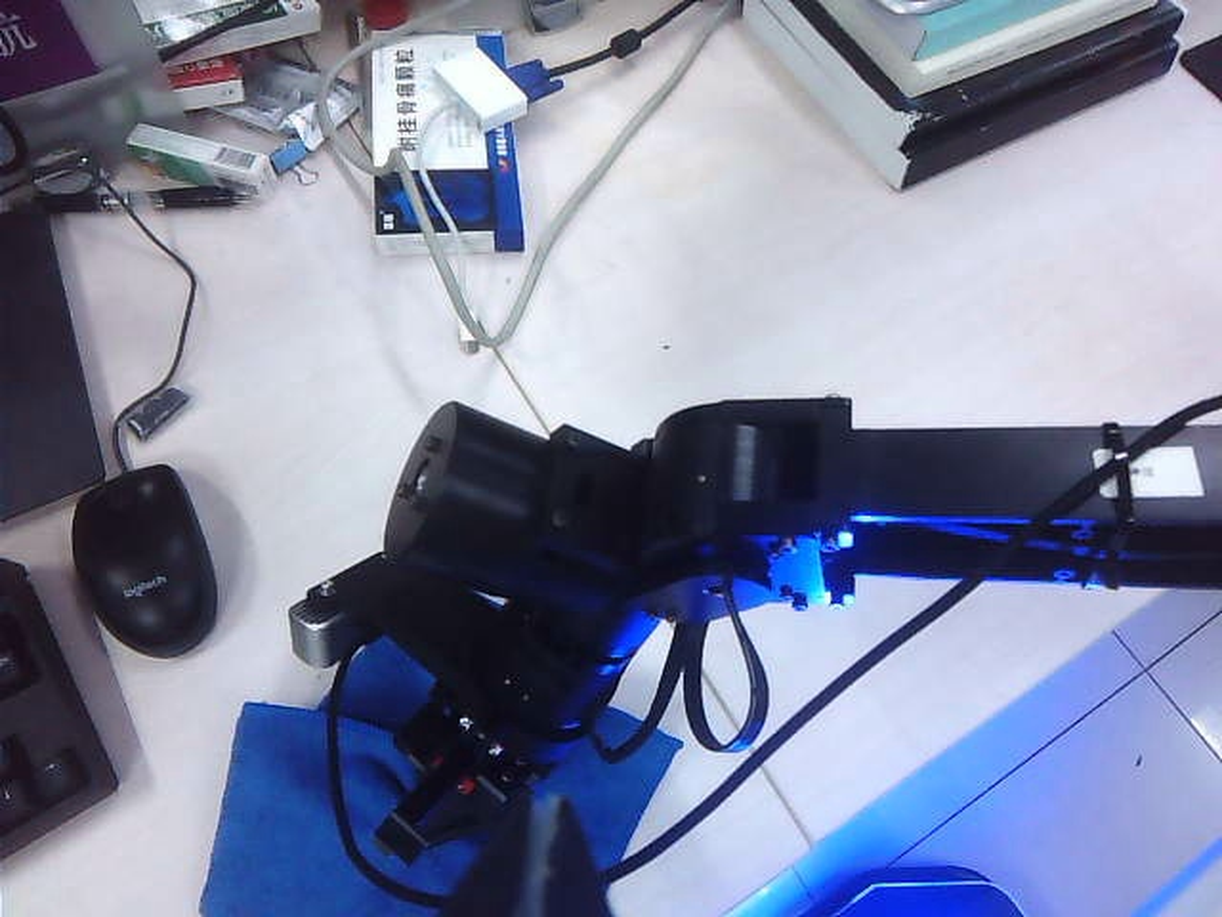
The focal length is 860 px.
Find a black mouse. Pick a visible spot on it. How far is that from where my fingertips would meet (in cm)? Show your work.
Where the fingertips would meet: pixel (542, 808), depth ≈ 9.5 cm
Black mouse: pixel (142, 554), depth ≈ 45.2 cm
Ahead = object depth - fingertip depth = 45.2 - 9.5 = 35.7 cm
Right of the fingertips ≈ -24.2 cm
Down from the fingertips ≈ 1.1 cm
Straight-line distance = √(ahead² + right² + down²) = √(35.7² + (-24.2)² + 1.1²) = 43.1 cm
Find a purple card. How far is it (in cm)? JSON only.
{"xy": [44, 56], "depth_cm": 51.2}
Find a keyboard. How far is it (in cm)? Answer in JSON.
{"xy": [58, 772], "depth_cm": 40.7}
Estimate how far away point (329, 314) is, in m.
0.564
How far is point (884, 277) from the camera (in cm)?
61.0
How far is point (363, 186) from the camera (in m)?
0.612
